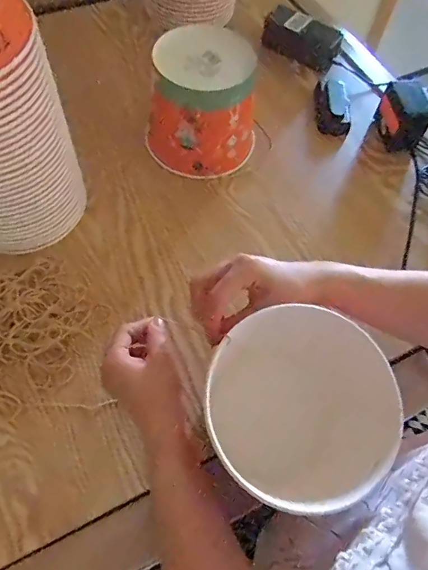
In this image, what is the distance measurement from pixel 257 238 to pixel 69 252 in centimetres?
24.5

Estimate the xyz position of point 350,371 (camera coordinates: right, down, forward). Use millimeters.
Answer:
(121, 76, 389)

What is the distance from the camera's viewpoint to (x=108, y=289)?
1.781 ft

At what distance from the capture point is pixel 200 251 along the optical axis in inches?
22.99

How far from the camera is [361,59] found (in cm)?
80.1

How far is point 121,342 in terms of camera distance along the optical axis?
414 mm

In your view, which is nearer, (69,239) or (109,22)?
(69,239)

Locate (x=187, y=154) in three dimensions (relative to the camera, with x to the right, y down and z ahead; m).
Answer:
(-0.036, -0.178, 0.602)

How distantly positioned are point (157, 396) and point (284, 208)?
0.348 meters

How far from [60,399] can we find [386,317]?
35.5 centimetres

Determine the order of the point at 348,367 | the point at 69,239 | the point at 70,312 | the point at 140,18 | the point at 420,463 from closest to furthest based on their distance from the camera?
the point at 420,463
the point at 348,367
the point at 70,312
the point at 69,239
the point at 140,18

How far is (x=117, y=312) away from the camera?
0.528 metres

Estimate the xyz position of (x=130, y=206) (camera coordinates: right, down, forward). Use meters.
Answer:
(-0.116, -0.108, 0.610)

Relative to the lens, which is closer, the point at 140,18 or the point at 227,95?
the point at 227,95

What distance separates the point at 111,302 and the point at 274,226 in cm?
24.4

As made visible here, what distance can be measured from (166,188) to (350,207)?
0.886 ft

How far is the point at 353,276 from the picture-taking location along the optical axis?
0.423 metres

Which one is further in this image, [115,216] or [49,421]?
[115,216]

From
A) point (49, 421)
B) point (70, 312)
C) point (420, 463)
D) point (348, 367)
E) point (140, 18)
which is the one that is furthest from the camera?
point (140, 18)

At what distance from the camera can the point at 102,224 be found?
1.941 ft

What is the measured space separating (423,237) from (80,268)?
1.505 feet

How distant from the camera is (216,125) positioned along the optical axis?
56.5 cm

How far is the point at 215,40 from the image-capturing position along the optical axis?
573mm
